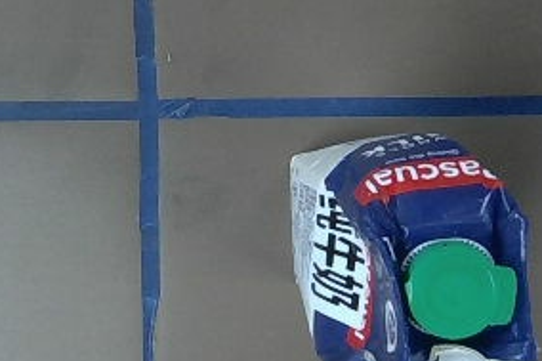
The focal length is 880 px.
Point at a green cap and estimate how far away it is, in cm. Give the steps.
Pixel: (458, 293)
Edge pixels: (405, 289), (516, 289)
Span in pixels = 516 − 405 = 111 px
Real span ≈ 3.5 cm
Distance from the camera = focal length × real span ÷ span in pixels = 880 × 3.5 ÷ 111 = 27.7 cm
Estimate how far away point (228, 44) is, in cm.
45.4
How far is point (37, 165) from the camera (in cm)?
46.6
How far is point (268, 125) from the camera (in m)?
0.46
